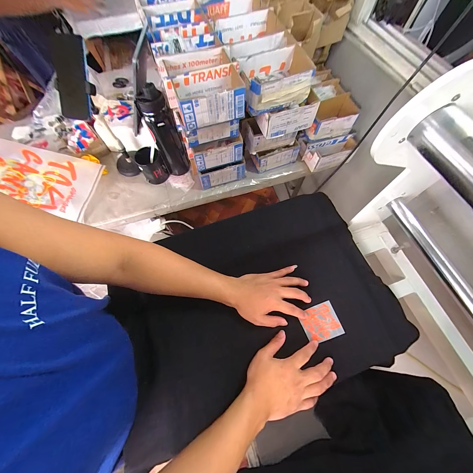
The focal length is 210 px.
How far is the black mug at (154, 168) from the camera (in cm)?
69.5
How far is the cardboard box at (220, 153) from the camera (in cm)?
62.4
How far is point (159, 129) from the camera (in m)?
0.589
